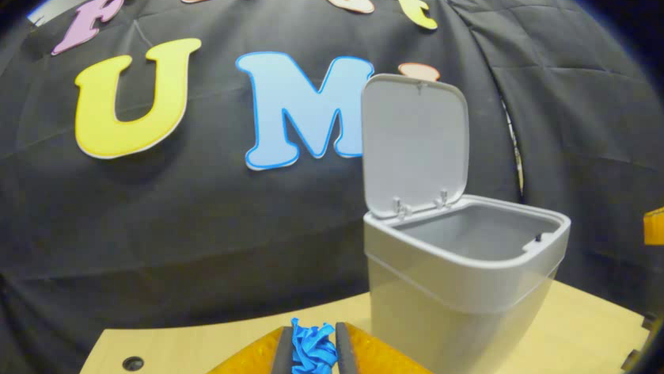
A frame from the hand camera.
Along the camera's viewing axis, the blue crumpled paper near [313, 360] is 10.5 cm out.
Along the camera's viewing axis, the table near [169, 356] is 31.1 cm out.
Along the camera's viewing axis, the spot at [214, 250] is 49.7 cm out.
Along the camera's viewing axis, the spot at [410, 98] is 33.1 cm out.
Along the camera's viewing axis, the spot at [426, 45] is 72.8 cm out.
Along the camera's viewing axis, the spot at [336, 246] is 62.0 cm out.
